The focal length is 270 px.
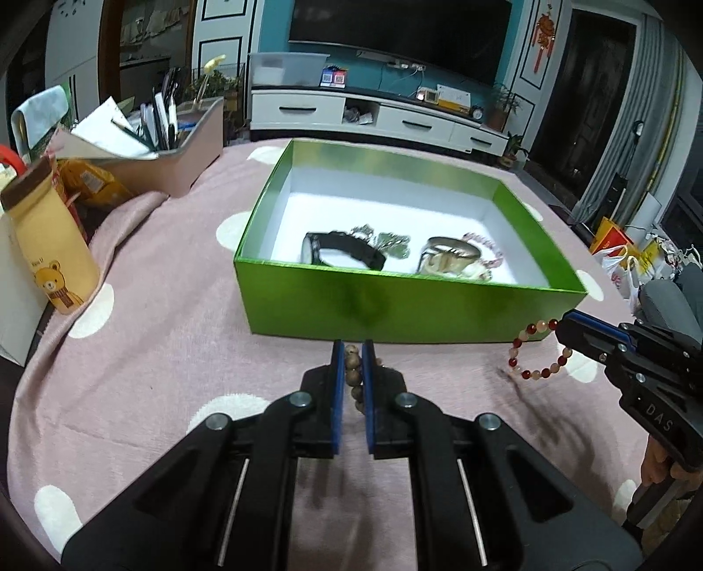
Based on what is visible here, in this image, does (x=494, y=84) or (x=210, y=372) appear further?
(x=494, y=84)

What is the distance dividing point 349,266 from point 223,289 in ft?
0.371

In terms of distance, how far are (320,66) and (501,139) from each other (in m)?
1.557

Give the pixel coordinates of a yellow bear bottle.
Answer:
(50, 245)

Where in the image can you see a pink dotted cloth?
(154, 307)

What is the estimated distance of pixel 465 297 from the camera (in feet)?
0.515

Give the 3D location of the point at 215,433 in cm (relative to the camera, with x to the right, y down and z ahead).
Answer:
(-3.9, 4.4, 6.0)

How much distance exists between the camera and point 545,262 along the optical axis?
0.744ft

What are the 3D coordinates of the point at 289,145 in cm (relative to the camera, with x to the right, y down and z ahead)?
(-6.6, -14.1, 25.8)

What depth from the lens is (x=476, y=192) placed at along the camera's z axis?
0.322 m

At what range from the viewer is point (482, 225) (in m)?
0.348

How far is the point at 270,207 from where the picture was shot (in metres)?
0.209

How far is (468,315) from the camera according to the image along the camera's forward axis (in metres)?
0.172

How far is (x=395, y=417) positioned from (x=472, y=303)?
4.42 inches

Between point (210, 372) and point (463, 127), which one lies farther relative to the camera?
point (463, 127)

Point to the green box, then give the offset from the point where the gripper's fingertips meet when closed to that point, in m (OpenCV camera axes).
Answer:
[395,307], offset (0.027, -0.017, 0.029)

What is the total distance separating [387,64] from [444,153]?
84.4 cm

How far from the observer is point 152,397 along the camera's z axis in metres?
0.132

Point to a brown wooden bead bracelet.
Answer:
[352, 377]

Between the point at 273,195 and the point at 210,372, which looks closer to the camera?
the point at 210,372

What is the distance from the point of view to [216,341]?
6.81 inches
